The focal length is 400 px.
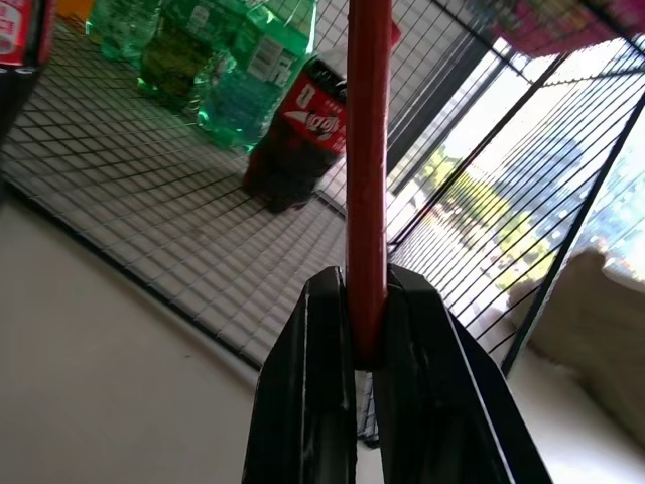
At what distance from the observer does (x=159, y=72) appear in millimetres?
320

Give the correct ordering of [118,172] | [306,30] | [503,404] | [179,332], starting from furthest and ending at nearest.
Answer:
[306,30]
[118,172]
[179,332]
[503,404]

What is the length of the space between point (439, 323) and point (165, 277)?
14.7 cm

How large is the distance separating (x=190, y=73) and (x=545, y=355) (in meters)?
0.457

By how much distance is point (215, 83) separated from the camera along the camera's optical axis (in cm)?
33.1

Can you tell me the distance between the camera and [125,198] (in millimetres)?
214

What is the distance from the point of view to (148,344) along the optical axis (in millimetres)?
156

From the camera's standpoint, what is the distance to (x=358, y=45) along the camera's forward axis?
0.230ft

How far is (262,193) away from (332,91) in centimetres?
9.1

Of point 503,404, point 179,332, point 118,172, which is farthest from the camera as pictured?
point 118,172

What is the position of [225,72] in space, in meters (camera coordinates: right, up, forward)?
(-0.075, 0.138, 0.323)

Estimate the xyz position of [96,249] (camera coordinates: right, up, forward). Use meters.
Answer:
(-0.096, -0.003, 0.173)

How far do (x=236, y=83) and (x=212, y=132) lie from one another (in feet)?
0.160

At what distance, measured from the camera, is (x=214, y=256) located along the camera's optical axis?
0.223 m

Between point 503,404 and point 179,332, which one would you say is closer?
point 503,404

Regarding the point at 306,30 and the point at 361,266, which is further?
the point at 306,30

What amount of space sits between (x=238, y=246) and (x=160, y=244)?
0.185 ft

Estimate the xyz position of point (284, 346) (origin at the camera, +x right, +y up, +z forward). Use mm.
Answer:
(-6, -18, 70)

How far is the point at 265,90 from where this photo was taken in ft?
1.051

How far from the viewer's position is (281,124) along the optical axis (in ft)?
0.921

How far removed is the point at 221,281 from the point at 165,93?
203 millimetres

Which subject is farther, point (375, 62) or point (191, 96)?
point (191, 96)

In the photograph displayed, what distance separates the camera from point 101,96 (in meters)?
0.293
